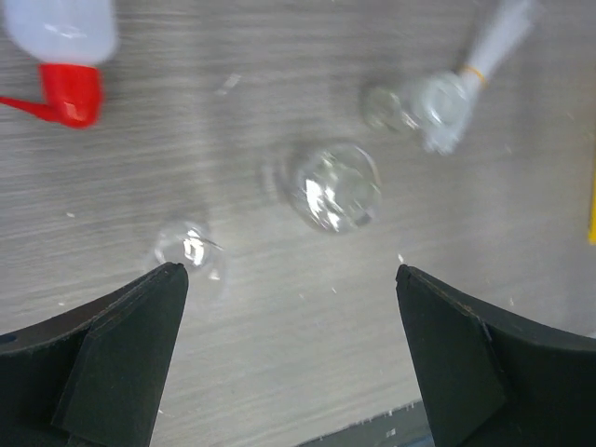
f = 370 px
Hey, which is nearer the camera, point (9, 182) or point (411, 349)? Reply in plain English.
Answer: Out of point (9, 182) and point (411, 349), closest to the camera is point (411, 349).
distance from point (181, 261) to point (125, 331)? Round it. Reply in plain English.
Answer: From point (181, 261) to point (125, 331) it is 22 cm.
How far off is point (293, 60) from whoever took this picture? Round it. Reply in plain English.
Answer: From the lens, point (293, 60) is about 31 cm away.
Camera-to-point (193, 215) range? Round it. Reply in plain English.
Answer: The picture puts point (193, 215) at a depth of 31 cm.
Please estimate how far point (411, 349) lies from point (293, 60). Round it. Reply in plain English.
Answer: Going straight from point (411, 349) to point (293, 60) covers 26 cm.
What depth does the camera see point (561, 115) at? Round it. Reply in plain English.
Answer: Point (561, 115) has a depth from the camera of 41 cm.
